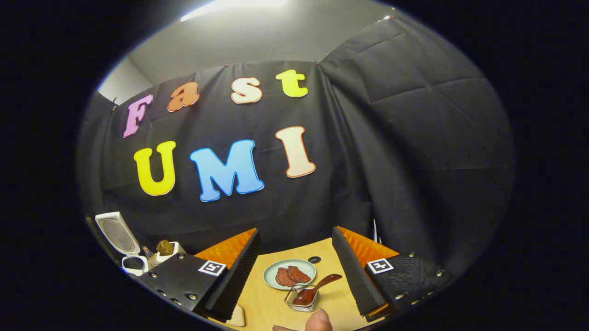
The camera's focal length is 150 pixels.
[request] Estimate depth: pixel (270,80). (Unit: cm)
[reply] 81 cm.
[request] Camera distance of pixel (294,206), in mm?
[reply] 760 mm.
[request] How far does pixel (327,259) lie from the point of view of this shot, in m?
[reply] 0.49 m.
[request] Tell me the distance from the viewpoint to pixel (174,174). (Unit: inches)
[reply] 23 in.
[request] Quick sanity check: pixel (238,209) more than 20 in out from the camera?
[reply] Yes.
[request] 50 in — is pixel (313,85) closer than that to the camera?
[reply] Yes.
